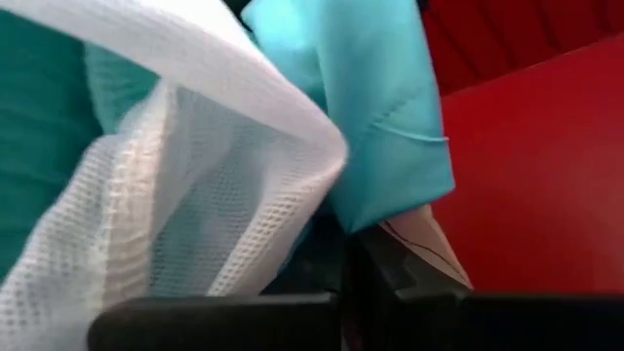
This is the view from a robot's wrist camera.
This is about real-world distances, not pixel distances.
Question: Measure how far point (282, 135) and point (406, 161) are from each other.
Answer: 3.3 cm

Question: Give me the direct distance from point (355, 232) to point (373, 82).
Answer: 4.0 cm

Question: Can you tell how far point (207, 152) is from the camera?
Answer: 7.3 cm

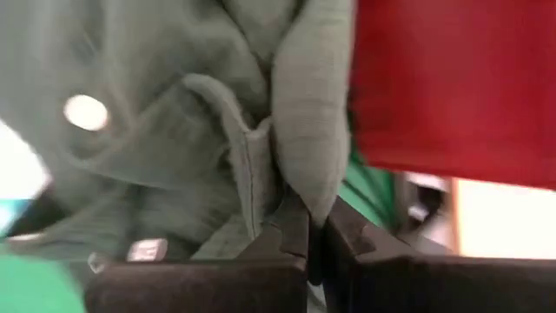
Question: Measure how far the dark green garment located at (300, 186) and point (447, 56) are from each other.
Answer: 14.7 cm

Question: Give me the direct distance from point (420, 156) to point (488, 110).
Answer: 6.1 cm

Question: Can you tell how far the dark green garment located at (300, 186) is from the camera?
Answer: 9.8 cm

